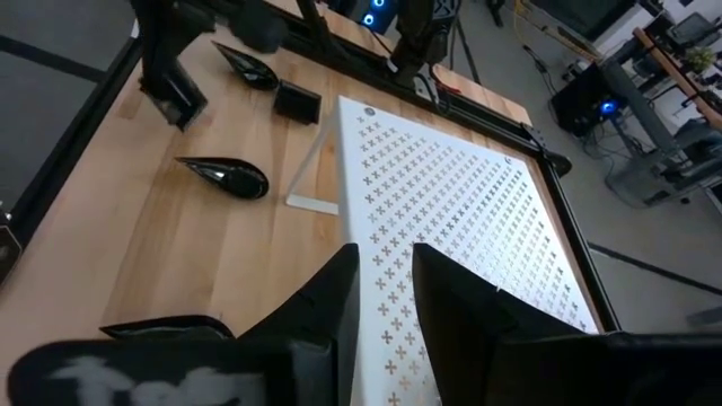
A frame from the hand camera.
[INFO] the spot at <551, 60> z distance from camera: 3.93 m
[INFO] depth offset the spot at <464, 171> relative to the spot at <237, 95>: -0.13 m
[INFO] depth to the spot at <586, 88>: 3.16 m
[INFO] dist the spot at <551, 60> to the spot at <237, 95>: 4.33 m
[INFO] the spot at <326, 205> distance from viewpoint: 0.44 m
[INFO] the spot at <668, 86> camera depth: 3.23 m
